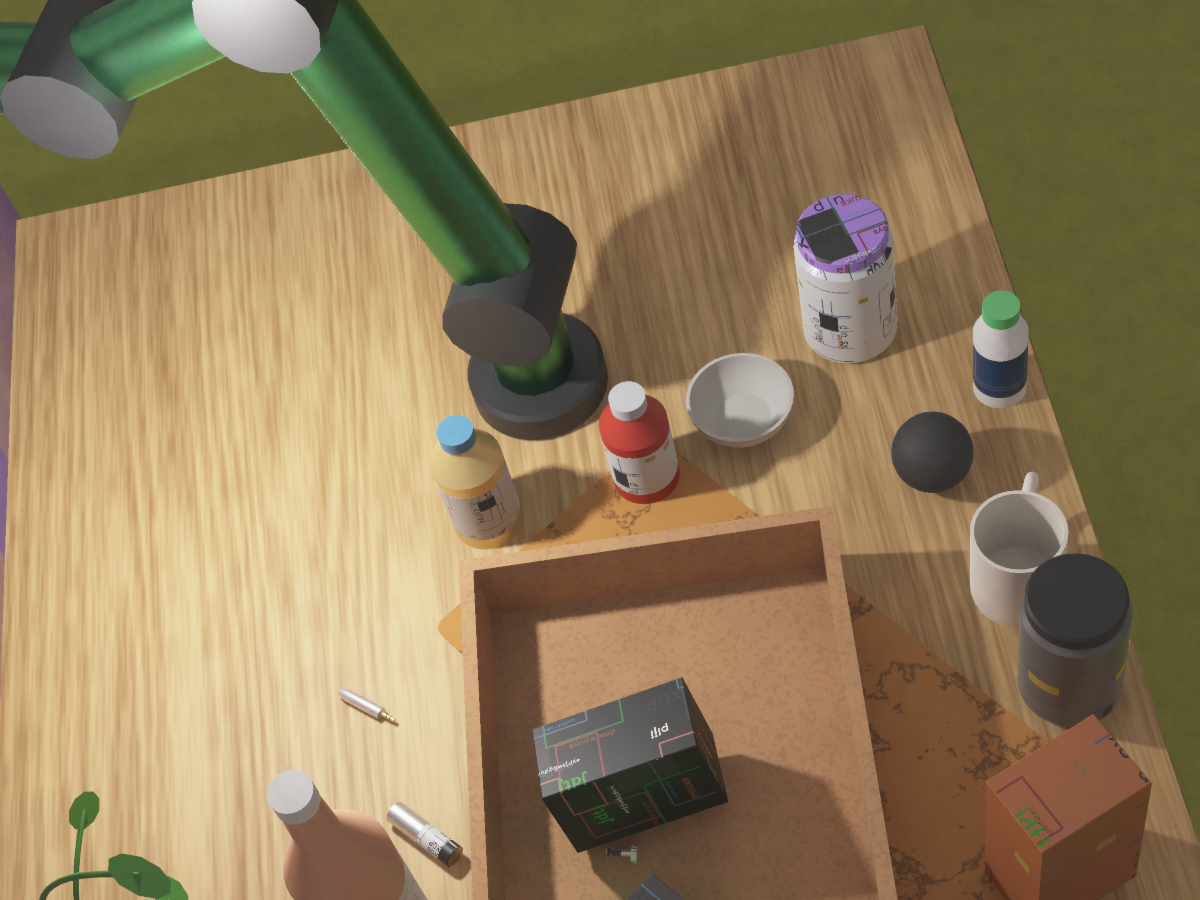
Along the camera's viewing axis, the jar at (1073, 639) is 4.7 ft out.
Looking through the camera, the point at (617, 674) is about 5.3 ft away.
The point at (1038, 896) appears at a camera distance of 4.5 ft.
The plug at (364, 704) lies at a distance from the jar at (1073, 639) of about 1.9 ft.
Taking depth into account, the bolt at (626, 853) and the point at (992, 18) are 5.6 ft apart.
